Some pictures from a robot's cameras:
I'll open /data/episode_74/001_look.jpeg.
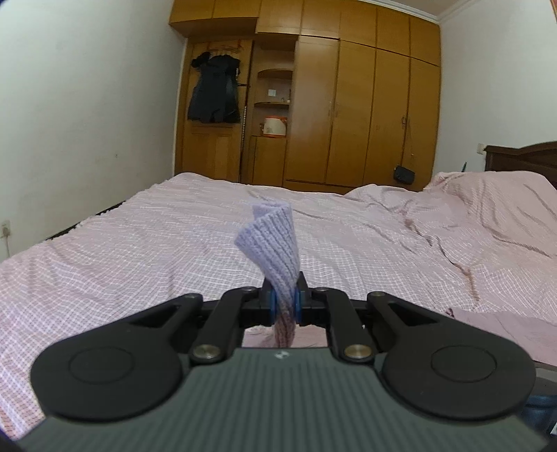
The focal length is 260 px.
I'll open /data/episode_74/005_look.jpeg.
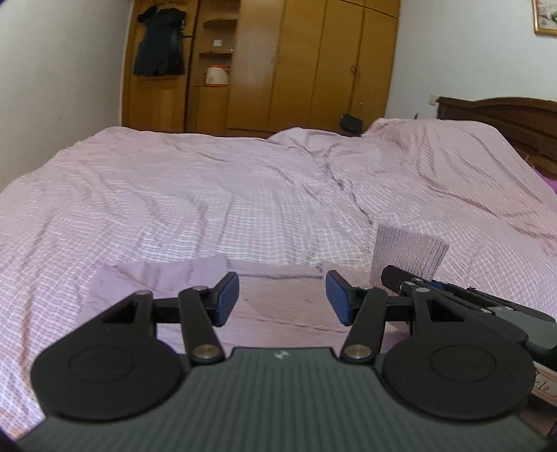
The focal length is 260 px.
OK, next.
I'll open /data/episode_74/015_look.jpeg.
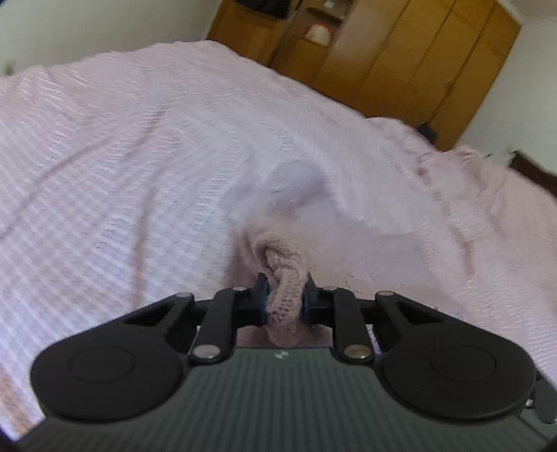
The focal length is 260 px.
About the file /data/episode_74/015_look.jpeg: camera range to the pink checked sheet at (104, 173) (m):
0.2
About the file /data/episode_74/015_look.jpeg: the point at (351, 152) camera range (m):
0.6
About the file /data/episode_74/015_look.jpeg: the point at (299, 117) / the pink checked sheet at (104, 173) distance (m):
0.5
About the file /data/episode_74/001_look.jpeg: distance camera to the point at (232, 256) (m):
0.6
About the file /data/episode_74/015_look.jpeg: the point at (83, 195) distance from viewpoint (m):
0.2
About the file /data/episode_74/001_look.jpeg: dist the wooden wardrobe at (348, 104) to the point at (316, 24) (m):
1.0
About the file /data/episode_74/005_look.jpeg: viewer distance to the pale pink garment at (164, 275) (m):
0.3
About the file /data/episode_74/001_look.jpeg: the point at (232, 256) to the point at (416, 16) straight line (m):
3.4
